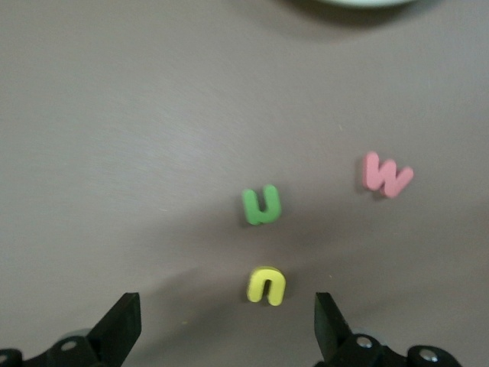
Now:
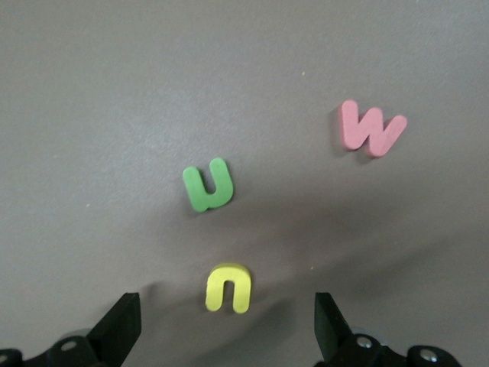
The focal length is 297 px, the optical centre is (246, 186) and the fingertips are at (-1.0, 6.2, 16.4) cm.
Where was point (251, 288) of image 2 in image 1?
[284, 287]
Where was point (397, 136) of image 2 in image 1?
[405, 183]
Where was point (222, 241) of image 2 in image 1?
[268, 249]
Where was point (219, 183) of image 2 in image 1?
[270, 204]
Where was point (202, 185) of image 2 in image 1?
[257, 204]
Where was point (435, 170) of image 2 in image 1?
[429, 212]
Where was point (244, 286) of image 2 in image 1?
[280, 285]
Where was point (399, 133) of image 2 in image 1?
[407, 181]
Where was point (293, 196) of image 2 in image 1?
[323, 220]
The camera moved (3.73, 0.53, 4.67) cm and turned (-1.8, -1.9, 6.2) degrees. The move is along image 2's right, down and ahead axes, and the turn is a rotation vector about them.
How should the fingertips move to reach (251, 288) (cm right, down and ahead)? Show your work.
Same point in image 1: (284, 287)
Lens distortion: small
Without the rotation = (284, 287) rotated by (1.8, 1.9, -6.2) degrees = (304, 272)
Shift in x = 304 - 251 = 53 px
Pixels from centre = 304 - 246 = 58 px
Depth = (focal length · move right - pixels from centre · move ahead) / shift = (297 · 3.73 - 58 · 4.67) / 53 = (1107.81 - 270.86) / 53 = 836.95 / 53 = 15.8 cm
Right of the camera = (x - centre x) · depth / focal length = (251 - 246) · 15.8 / 297 = 0.3 cm
Down from the camera = (y - centre y) · depth / focal length = (288 - 186) · 15.8 / 297 = 5.4 cm
From the fingertips = (right, down, depth) - fingertips = (0.3, 5.4, 15.8) - (-1.0, 6.2, 16.4) = (1.3, -0.8, -0.6) cm
Between the fingers? yes
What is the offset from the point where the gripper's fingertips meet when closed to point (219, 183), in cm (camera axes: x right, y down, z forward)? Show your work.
Same point in image 1: (270, 204)
Lens distortion: small
Without the rotation = (270, 204) rotated by (1.8, 1.9, -6.2) degrees = (281, 191)
Shift in x = 281 - 219 = 62 px
Pixels from centre = 281 - 246 = 35 px
Depth = (focal length · move right - pixels from centre · move ahead) / shift = (297 · 3.73 - 35 · 4.67) / 62 = (1107.81 - 163.45) / 62 = 944.36 / 62 = 15.2 cm
Right of the camera = (x - centre x) · depth / focal length = (219 - 246) · 15.2 / 297 = -1.4 cm
Down from the camera = (y - centre y) · depth / focal length = (183 - 186) · 15.2 / 297 = -0.2 cm
From the fingertips = (right, down, depth) - fingertips = (-1.4, -0.2, 15.2) - (-1.0, 6.2, 16.4) = (-0.4, -6.4, -1.2) cm
Between the fingers? no
